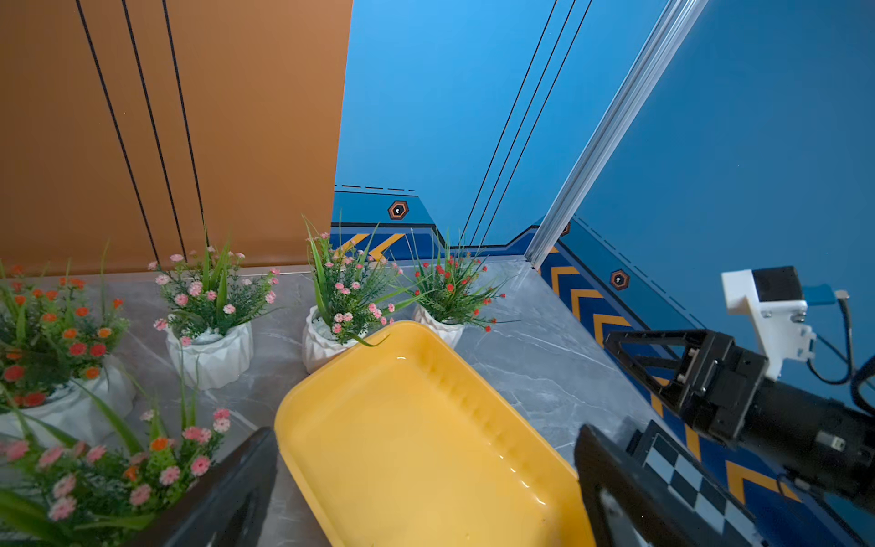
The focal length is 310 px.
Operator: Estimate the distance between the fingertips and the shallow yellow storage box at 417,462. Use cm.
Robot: Something like 36.3 cm.
